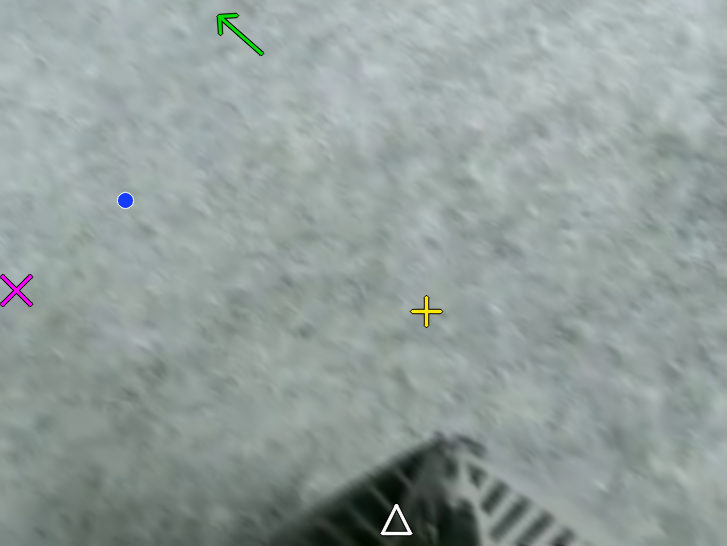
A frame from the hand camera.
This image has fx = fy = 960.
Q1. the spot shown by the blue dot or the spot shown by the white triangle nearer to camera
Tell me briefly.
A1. The spot shown by the white triangle, it seems.

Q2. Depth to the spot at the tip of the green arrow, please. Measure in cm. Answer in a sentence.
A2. Its depth is about 29.0 centimetres.

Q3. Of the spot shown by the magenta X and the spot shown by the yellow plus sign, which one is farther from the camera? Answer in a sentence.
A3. The spot shown by the magenta X, it's more distant.

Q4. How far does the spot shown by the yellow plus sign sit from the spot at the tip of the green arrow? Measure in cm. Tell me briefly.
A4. Somewhere around 12.5 centimetres.

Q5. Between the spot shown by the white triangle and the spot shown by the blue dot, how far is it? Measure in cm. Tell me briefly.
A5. Roughly 17.0 centimetres in a straight line.

